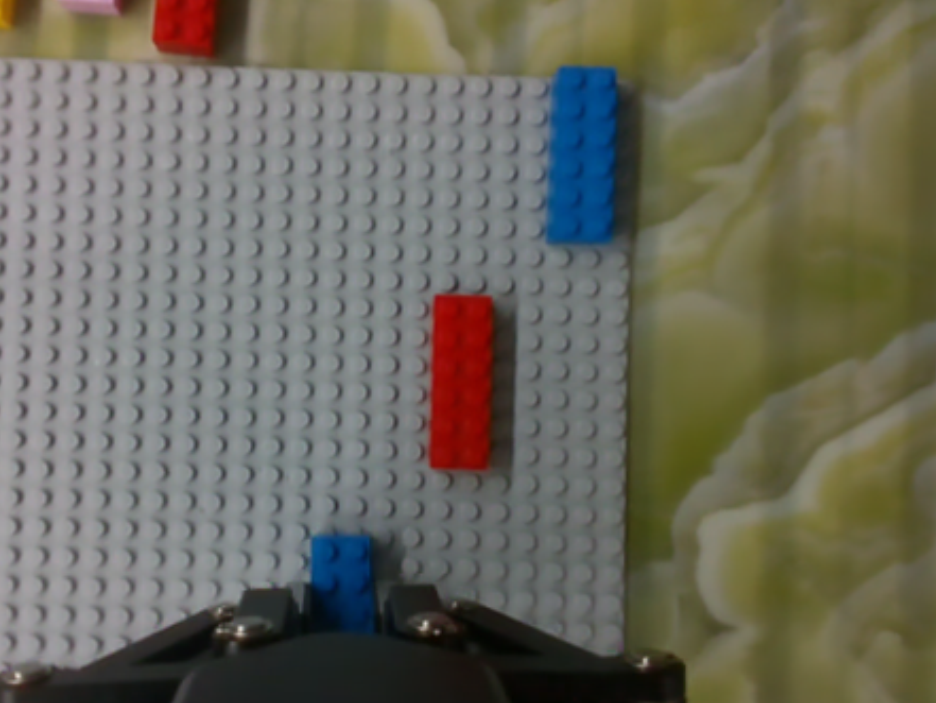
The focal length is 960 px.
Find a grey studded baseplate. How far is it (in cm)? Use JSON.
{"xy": [58, 279], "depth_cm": 26.9}
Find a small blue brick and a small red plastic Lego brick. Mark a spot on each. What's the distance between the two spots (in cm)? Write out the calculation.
Small blue brick: at (580, 204), depth ≈ 26.0 cm
Small red plastic Lego brick: at (463, 313), depth ≈ 25.9 cm
Offset in the image plane ≈ 4.3 cm
Depth offset = 26.0 − 25.9 = 0.1 cm
Total distance = √(offset in the image plane² + depth offset²) = √(4.3² + 0.1²) = 4.3 cm
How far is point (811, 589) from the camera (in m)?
0.27
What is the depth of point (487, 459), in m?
0.26
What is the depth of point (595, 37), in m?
0.27
